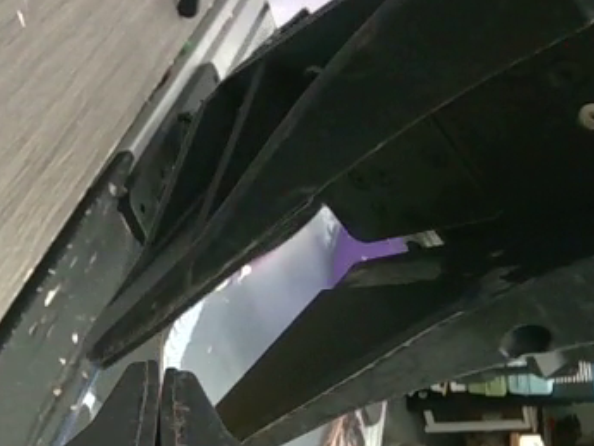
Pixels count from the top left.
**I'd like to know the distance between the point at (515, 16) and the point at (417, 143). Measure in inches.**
approx. 1.9 in

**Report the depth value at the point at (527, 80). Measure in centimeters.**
approx. 14.7 cm

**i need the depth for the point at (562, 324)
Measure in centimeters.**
approx. 15.1 cm

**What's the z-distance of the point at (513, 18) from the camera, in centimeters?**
approx. 12.4 cm

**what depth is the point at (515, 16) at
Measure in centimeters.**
approx. 12.4 cm

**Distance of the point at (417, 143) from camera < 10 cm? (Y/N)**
N

